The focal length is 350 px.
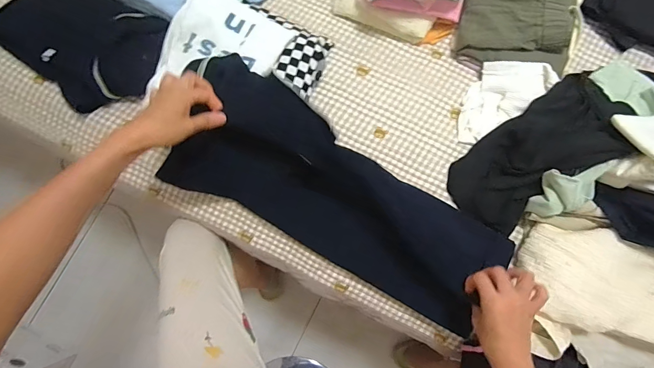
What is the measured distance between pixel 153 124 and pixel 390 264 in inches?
17.25

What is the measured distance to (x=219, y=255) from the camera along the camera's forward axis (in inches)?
26.43

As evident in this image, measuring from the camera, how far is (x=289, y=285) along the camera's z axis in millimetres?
1123

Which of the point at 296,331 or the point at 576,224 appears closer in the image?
the point at 576,224

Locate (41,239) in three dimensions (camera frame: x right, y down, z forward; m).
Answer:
(-0.288, 0.056, 0.354)

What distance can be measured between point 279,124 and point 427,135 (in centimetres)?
27.9

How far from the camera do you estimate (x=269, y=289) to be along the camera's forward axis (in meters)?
1.105

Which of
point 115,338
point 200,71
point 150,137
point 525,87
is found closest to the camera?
point 150,137

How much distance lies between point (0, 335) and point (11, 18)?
64.7 cm

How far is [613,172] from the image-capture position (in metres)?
0.542

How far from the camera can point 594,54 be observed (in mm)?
710

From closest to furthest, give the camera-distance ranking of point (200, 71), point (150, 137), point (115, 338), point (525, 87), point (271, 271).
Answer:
point (150, 137) → point (200, 71) → point (525, 87) → point (271, 271) → point (115, 338)

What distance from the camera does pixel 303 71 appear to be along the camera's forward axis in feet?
2.089

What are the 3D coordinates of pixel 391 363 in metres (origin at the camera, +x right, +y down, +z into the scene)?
(0.214, 0.594, 1.148)

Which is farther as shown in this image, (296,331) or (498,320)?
(296,331)

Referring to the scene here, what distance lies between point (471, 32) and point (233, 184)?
52.2 cm

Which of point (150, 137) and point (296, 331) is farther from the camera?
point (296, 331)

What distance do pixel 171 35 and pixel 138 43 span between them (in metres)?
0.088

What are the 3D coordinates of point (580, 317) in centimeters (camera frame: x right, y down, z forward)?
(37.9, 20.0, 51.8)

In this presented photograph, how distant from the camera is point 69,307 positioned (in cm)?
113.9

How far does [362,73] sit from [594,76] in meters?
0.438

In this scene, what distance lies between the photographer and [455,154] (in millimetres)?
656

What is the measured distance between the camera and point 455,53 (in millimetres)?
696
